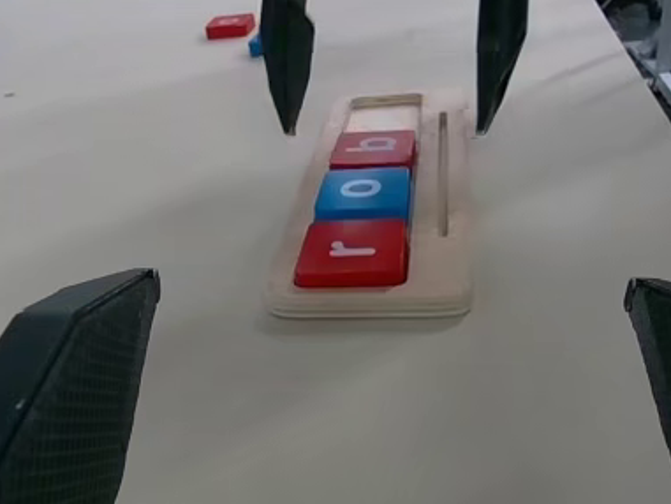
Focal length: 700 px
Input: In this image, is pixel 488,326 over 30 centimeters away from the camera?
Output: No
Input: Judge whether the loose red block located at 228,27 lies more than 100 centimeters away from the camera.
Output: No
Input: In this picture, how far from the camera is pixel 127,332? No need to be exact.
Output: Around 9 centimeters
Input: Hey, which is nearer the camera, pixel 576,67 or pixel 101,333?
Output: Pixel 101,333
Input: What is the distance between the camera and pixel 397,270? No need to be exact.
Output: Around 19 centimeters
Input: How far is pixel 50,478 from me, looking through this camera? No need to be exact.
Output: Around 7 centimeters
Input: Is pixel 420,326 less than 10 centimeters out from the lens?
Output: No
